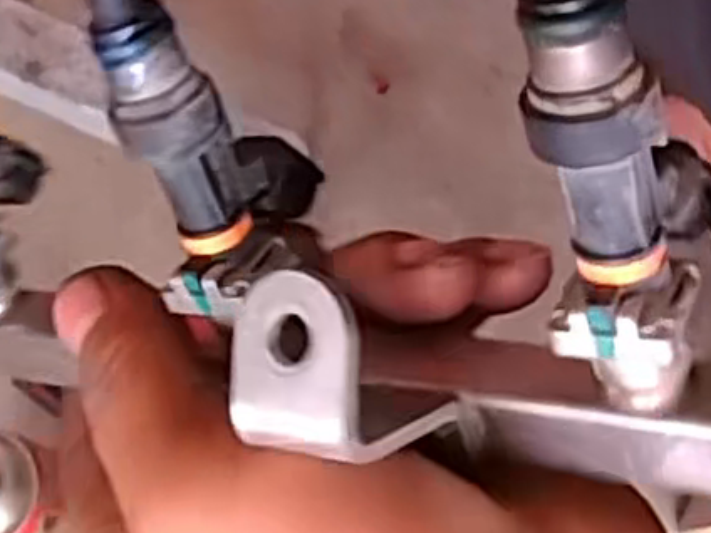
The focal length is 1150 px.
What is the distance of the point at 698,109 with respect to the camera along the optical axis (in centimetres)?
67.5

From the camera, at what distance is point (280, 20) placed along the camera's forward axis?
94.2cm

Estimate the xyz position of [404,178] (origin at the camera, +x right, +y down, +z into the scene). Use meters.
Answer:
(0.035, -0.062, 0.808)

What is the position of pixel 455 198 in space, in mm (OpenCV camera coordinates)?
(71, -49, 816)

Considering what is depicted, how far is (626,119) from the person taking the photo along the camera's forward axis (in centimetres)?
14.5

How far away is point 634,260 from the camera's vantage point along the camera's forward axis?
0.160 m

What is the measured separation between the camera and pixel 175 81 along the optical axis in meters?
0.187

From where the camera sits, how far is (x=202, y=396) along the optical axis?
19.9cm

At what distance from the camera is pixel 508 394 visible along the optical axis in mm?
190

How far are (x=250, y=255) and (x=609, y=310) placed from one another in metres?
0.072

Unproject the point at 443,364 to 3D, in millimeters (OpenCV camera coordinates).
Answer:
(15, 17, 200)

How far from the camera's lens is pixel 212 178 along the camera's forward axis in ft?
0.652

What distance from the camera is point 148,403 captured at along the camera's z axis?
0.196 m
